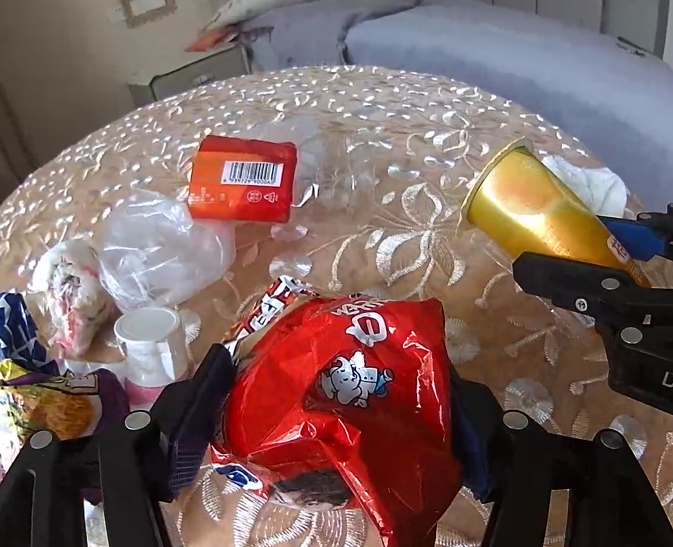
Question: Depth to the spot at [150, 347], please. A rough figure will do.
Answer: The distance from the camera to the spot at [150, 347] comes out to 12 centimetres.

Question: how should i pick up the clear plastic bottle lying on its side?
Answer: gently, without squeezing hard

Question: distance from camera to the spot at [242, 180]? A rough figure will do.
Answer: The camera is separated from the spot at [242, 180] by 17 centimetres.

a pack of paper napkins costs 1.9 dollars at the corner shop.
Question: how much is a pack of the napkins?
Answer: a pack of the napkins costs 1.9 dollars.

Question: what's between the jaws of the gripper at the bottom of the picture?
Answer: it has a shiny red plastic bag with a little white cartoon character on it.

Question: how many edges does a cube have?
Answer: a cube has 12 edges.

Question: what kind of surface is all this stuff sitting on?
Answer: it's on a round table with a shiny floral-patterned cloth.

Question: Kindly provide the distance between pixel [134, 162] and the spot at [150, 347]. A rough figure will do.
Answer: Measured point to point, pixel [134, 162] and the spot at [150, 347] are 29 centimetres apart.

